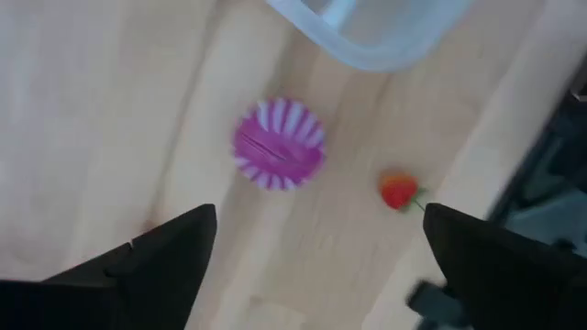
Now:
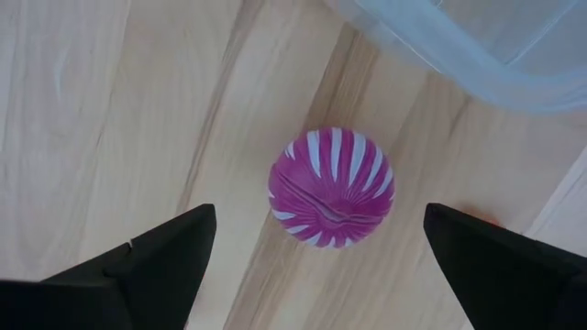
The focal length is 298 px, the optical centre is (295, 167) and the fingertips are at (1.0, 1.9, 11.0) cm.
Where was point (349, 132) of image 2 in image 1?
[291, 102]
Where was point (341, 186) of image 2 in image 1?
[282, 138]
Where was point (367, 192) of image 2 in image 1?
[303, 143]
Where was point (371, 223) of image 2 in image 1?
[306, 168]
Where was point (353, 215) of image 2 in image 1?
[292, 161]
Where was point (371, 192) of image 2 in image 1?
[305, 143]
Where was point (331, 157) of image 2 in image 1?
[275, 117]
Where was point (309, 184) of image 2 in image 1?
[260, 136]
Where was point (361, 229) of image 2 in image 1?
[300, 173]
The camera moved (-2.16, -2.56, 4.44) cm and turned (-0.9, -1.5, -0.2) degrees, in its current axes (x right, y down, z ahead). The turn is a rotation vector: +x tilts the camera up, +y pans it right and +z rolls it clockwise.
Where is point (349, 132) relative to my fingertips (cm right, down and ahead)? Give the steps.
Match in image 1: (291, 102)
Lens distortion: small
Without the rotation = (291, 102) rotated by (0.9, 1.5, 0.2) degrees = (299, 97)
Disparity in x = 299 - 349 = -50 px
Pixels from centre = 299 - 295 = 4 px
Depth = (focal length * move right - pixels from centre * move ahead) / disparity = (298 * (-2.16) - 4 * 4.44) / (-50) = (-643.68 - 17.76) / (-50) = -661.44 / (-50) = 13.2 cm
Right of the camera = (x - centre x) * depth / focal length = (349 - 295) * 13.2 / 298 = 2.4 cm
Down from the camera = (y - centre y) * depth / focal length = (132 - 167) * 13.2 / 298 = -1.6 cm
From the fingertips = (right, down, depth) - fingertips = (2.4, -1.6, 13.2) - (1.0, 1.9, 11.0) = (1.4, -3.5, 2.2) cm
If I closed now, would that point be between the fingertips? no
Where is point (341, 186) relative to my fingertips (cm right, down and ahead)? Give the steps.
Match in image 1: (282, 138)
Lens distortion: small
Without the rotation = (282, 138) rotated by (0.9, 1.5, 0.2) degrees = (290, 133)
Disparity in y = 133 - 186 = -53 px
Pixels from centre = 133 - 167 = -34 px
Depth = (focal length * move down - pixels from centre * move ahead) / disparity = (298 * (-2.56) - (-34) * 4.44) / (-53) = (-762.88 - (-150.96)) / (-53) = -611.92 / (-53) = 11.5 cm
Right of the camera = (x - centre x) * depth / focal length = (341 - 295) * 11.5 / 298 = 1.8 cm
Down from the camera = (y - centre y) * depth / focal length = (186 - 167) * 11.5 / 298 = 0.7 cm
From the fingertips = (right, down, depth) - fingertips = (1.8, 0.7, 11.5) - (1.0, 1.9, 11.0) = (0.8, -1.2, 0.5) cm
If I closed now, would that point be between the fingertips? maybe
